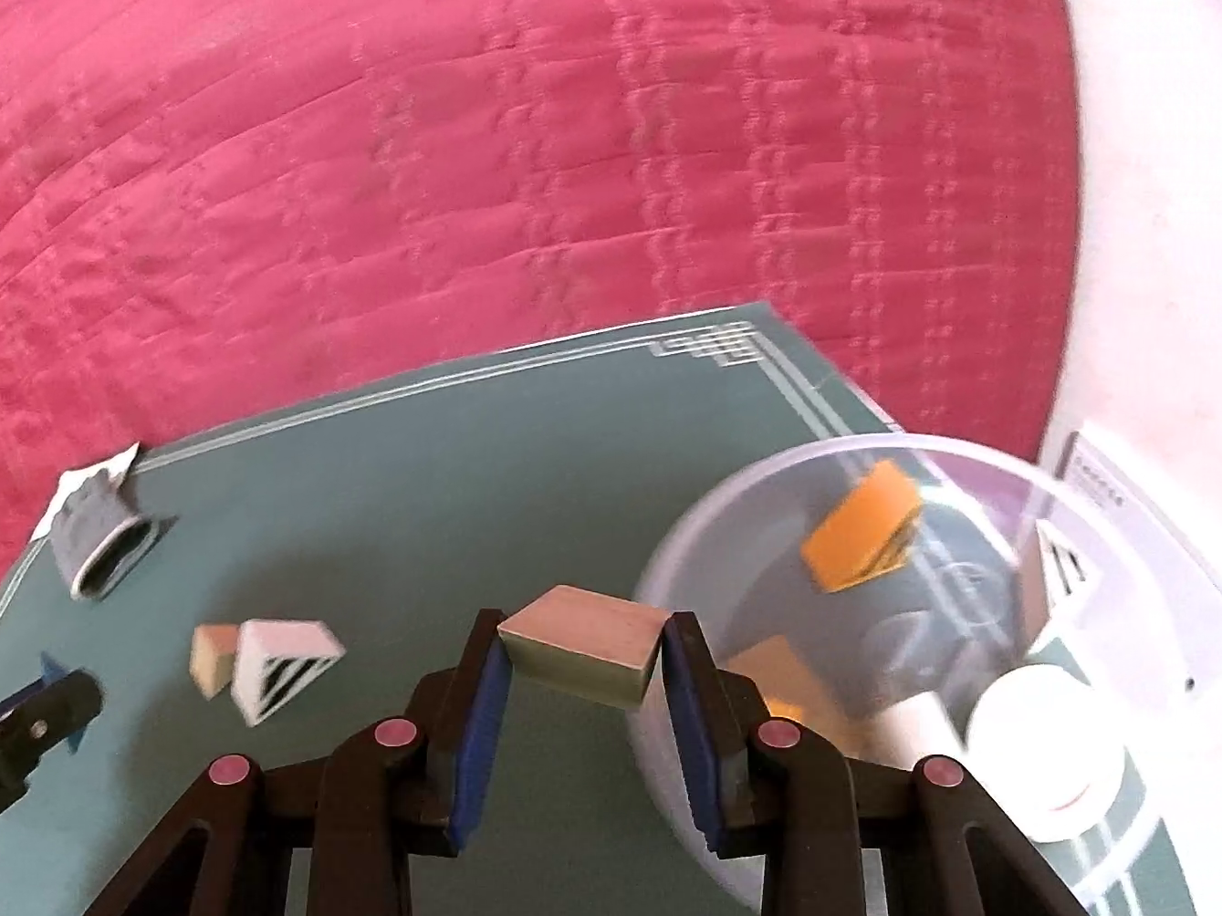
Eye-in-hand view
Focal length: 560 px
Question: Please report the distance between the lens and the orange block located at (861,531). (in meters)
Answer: Roughly 0.219 meters from the viewpoint.

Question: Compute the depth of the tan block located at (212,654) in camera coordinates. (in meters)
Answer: About 0.220 meters from the camera.

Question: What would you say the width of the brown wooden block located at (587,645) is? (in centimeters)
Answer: Best guess: 3.2 centimeters.

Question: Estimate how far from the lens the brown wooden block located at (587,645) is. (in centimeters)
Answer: I'd estimate 10.8 centimeters.

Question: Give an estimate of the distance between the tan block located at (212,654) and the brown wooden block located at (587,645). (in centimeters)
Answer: Roughly 21.9 centimeters in a straight line.

